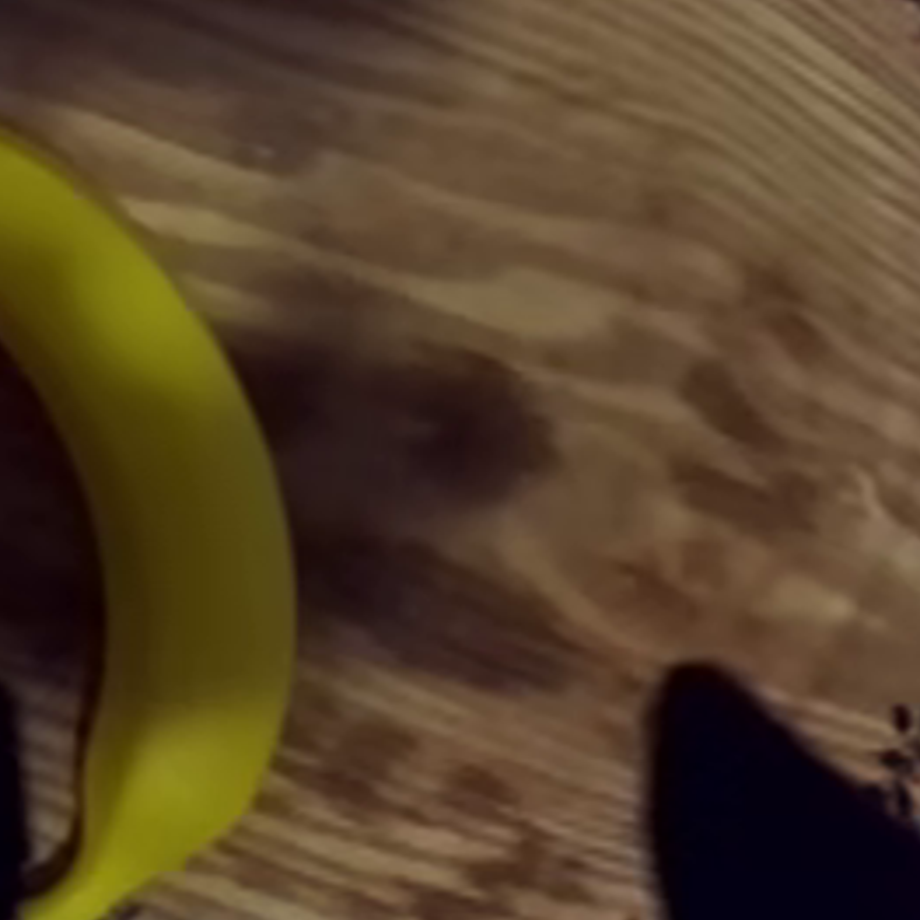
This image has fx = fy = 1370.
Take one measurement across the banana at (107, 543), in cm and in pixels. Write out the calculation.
Actual span: about 12.4 cm
Endpoints: (1, 131), (189, 856)
Span in pixels = sqrt((189 - 1)^2 + (856 - 131)^2) = 749 px
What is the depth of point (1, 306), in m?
0.21
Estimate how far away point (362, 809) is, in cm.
25.6
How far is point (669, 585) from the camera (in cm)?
27.5
